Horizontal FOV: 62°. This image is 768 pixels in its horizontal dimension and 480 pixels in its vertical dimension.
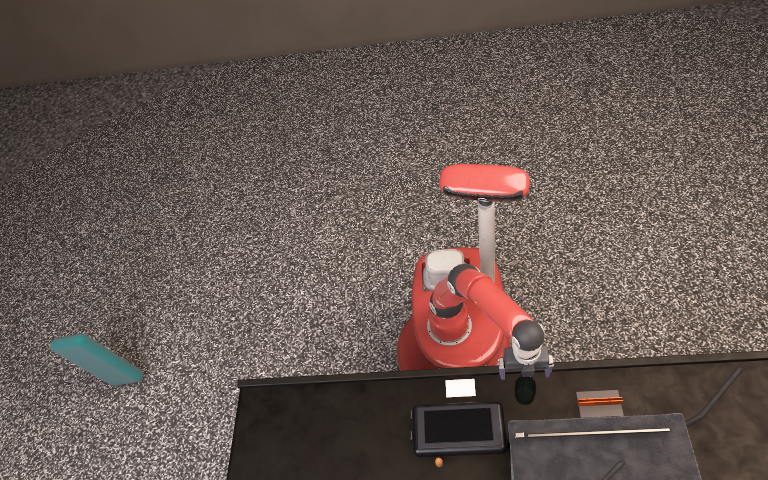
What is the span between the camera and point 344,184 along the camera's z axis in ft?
11.410

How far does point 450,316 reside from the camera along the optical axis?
87.16 inches

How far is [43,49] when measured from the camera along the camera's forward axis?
4233 millimetres

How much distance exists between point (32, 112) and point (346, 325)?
2850 millimetres

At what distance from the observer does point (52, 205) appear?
371.1 centimetres

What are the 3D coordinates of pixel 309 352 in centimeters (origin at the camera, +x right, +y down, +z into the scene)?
(-33.9, 51.2, 289.5)

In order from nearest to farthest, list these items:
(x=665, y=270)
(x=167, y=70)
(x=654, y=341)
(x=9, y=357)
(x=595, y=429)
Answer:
(x=595, y=429) < (x=654, y=341) < (x=665, y=270) < (x=9, y=357) < (x=167, y=70)

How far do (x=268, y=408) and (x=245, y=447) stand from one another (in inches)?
5.11

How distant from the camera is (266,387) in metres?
1.982

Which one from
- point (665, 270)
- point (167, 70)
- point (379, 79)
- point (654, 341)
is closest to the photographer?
point (654, 341)

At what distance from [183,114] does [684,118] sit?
2.954 meters

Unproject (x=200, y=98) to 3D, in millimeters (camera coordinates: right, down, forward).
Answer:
(-1185, -914, 4104)

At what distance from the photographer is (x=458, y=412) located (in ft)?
5.905

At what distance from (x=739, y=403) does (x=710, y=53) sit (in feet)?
8.600

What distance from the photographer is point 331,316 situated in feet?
9.814

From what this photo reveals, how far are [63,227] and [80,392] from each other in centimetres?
109.1

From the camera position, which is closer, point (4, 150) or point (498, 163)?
point (498, 163)

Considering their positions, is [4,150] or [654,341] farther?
[4,150]

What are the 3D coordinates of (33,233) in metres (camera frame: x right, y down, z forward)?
(-1.984, -0.037, 3.598)

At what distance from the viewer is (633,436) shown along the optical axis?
1640 millimetres

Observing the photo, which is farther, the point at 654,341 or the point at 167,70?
the point at 167,70

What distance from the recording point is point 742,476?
163.9cm

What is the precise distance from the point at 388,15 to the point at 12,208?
254.9 centimetres
